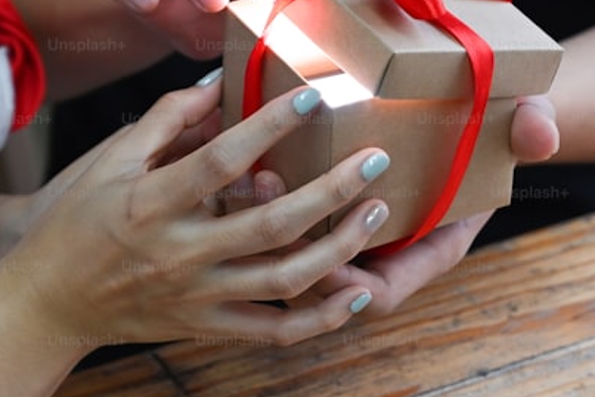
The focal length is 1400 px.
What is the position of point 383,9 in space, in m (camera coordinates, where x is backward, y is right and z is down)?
(-0.88, 0.05, -0.12)

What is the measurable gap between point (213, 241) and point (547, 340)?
0.24 metres

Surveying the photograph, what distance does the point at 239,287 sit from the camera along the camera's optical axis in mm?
858

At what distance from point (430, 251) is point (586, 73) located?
31cm

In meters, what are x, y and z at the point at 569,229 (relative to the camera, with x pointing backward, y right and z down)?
(-1.01, 0.19, 0.02)

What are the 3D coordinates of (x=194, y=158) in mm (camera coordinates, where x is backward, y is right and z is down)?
(-822, -61, -24)

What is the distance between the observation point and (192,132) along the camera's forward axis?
3.25 ft

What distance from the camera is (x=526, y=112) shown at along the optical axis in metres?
0.91

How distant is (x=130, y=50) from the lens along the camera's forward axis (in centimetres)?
126

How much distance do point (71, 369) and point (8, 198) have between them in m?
0.28

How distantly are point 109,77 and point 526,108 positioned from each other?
501 millimetres

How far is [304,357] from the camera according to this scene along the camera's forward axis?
92 cm

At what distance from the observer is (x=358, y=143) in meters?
0.86

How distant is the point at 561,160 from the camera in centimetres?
124

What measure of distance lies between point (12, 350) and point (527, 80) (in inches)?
14.2

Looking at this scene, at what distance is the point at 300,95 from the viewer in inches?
32.3

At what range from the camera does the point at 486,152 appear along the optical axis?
0.93 metres

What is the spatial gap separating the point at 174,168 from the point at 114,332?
4.7 inches
